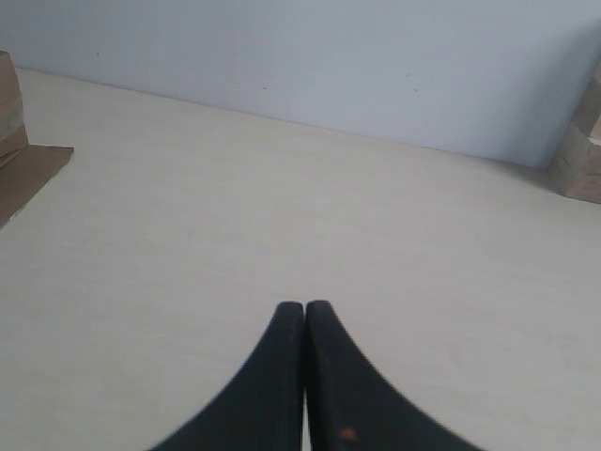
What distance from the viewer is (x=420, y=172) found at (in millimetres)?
617

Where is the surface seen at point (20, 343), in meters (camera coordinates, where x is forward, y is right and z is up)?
(0.307, -0.183, -0.090)

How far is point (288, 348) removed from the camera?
0.300ft

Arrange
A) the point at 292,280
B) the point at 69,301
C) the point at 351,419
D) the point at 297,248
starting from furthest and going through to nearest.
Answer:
the point at 297,248 > the point at 292,280 > the point at 69,301 > the point at 351,419

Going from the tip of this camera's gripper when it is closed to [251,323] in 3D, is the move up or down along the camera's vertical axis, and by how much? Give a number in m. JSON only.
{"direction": "down", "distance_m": 0.054}

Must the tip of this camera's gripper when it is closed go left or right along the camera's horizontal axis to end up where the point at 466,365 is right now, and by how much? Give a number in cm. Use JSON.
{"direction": "right", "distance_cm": 12.4}

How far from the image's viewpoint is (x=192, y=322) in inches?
13.46

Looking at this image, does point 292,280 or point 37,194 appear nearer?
point 292,280

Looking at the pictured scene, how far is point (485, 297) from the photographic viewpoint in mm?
419

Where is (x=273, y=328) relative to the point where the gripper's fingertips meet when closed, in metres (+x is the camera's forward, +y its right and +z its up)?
(-0.020, -0.007, 0.007)

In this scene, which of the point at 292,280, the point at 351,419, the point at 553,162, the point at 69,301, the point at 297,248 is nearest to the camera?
the point at 351,419

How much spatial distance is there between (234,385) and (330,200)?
44.2 cm

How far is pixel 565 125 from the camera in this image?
0.649 metres

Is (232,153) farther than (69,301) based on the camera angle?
Yes

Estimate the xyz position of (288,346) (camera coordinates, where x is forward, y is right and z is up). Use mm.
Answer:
(92, -2, -28)

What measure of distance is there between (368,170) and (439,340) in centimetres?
27.7

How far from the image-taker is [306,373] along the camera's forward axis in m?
0.101

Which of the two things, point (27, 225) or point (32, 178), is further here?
point (32, 178)

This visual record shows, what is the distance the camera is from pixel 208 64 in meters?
0.658

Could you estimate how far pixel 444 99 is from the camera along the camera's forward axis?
0.648 metres

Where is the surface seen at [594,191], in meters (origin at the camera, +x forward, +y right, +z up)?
(0.610, 0.386, 0.020)

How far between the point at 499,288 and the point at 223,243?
259mm

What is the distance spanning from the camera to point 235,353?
12.80 inches

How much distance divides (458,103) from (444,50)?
0.079 m

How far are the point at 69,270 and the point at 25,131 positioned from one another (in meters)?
0.258

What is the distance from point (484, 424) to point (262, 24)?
1.716 ft

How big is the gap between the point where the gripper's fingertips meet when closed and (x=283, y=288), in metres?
0.268
